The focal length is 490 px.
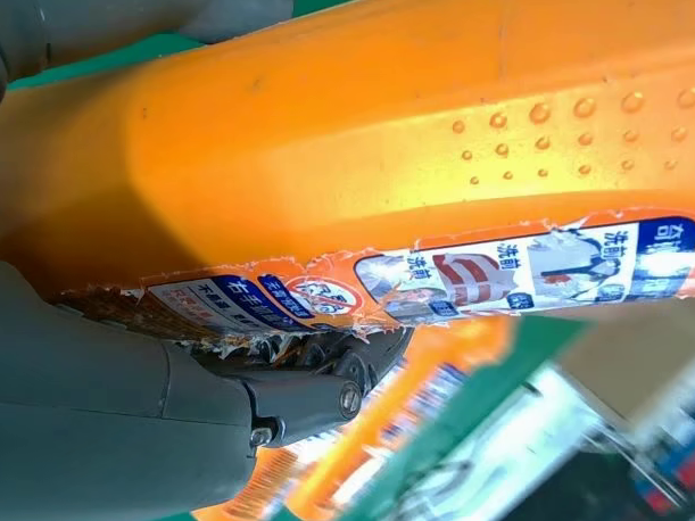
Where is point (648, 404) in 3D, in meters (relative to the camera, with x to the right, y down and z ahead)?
(0.379, 0.182, 0.637)

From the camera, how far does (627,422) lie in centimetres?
64.1

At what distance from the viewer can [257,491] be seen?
14.51 inches

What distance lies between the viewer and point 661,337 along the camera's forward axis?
0.65 metres

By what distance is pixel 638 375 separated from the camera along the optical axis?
64.8cm

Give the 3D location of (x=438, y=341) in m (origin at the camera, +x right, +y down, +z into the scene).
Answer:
(0.070, 0.063, 0.385)

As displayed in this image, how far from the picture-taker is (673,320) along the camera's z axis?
2.131 ft

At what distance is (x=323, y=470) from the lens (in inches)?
15.63

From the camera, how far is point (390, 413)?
0.40 metres

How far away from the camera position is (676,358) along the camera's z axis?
0.64 metres

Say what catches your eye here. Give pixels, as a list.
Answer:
- torn label (427, 279)
